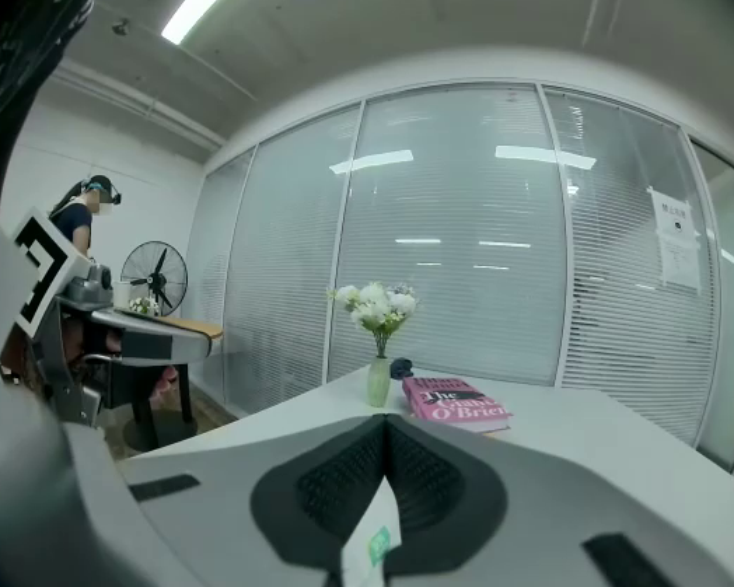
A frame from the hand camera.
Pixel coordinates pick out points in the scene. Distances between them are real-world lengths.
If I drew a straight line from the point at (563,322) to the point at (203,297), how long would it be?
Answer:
approx. 2.684m
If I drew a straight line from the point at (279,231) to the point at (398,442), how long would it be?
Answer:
approx. 1.523m
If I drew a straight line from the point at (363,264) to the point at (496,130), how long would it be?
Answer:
approx. 0.989m
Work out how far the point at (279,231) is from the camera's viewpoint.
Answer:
approx. 1.389m
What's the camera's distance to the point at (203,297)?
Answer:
approx. 1.842m
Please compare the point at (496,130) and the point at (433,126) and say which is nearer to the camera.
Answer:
the point at (496,130)
